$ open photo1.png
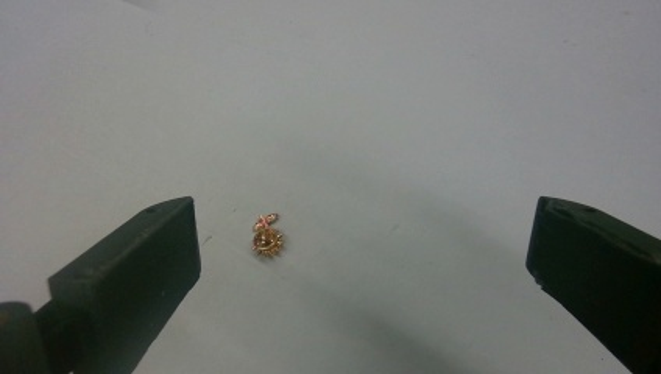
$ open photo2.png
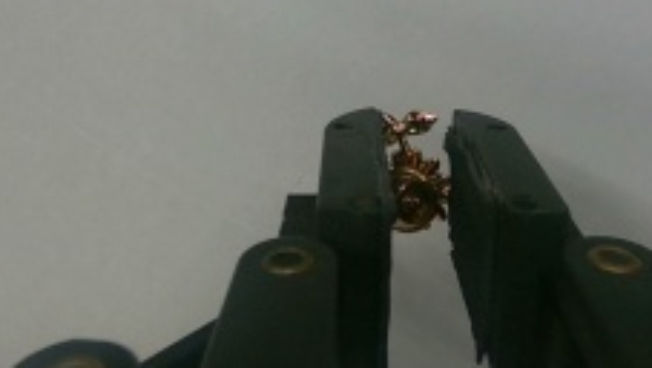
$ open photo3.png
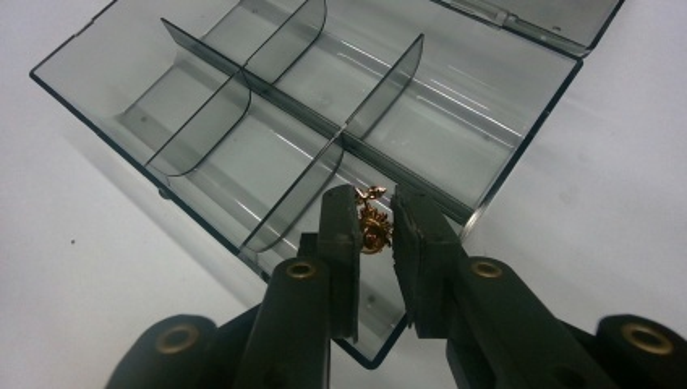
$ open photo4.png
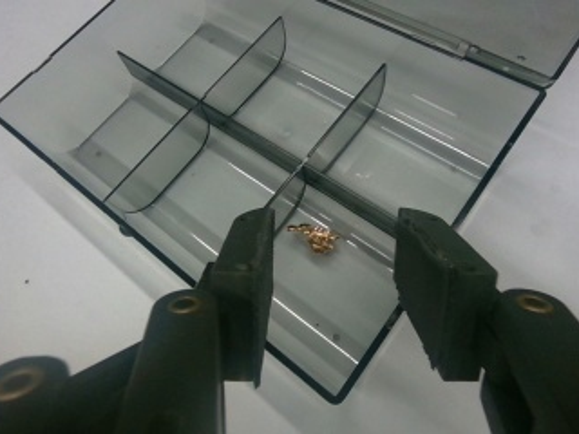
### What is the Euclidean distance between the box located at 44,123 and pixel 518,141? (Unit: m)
Approximately 0.247 metres.

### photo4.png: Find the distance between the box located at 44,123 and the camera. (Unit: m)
Approximately 0.224 metres.

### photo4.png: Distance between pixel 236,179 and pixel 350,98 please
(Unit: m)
Approximately 0.069 metres.

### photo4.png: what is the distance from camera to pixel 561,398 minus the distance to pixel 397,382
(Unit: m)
Approximately -0.094 metres.

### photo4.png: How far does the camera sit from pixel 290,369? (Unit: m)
Approximately 0.147 metres.

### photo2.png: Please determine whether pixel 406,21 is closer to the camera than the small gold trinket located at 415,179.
Nope.

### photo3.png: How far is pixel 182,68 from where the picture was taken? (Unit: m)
Approximately 0.200 metres.

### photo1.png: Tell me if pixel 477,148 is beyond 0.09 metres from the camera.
Yep.

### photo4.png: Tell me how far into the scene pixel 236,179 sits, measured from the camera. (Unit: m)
Approximately 0.186 metres.

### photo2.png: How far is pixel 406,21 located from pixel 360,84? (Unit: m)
Approximately 0.020 metres.

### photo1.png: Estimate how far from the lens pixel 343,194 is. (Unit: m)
Approximately 0.171 metres.

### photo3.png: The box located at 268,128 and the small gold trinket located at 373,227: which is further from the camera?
The box.

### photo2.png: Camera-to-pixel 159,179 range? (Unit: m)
Approximately 0.151 metres.

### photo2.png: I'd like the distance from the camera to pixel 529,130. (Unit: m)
Approximately 0.136 metres.

